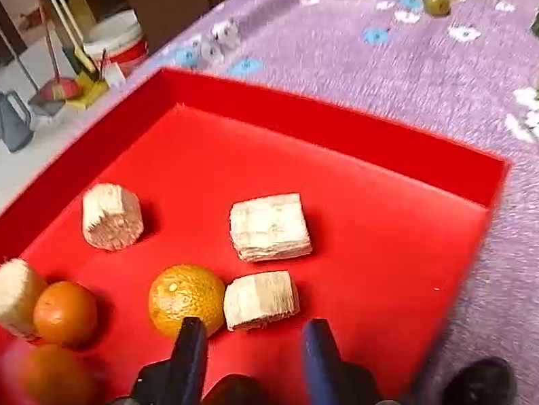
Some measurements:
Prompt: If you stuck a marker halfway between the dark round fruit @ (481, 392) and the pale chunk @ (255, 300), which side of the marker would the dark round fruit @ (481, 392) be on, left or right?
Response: Right

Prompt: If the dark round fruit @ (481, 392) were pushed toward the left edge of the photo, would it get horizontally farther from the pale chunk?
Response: No

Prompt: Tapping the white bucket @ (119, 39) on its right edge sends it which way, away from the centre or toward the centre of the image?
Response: Away from the centre

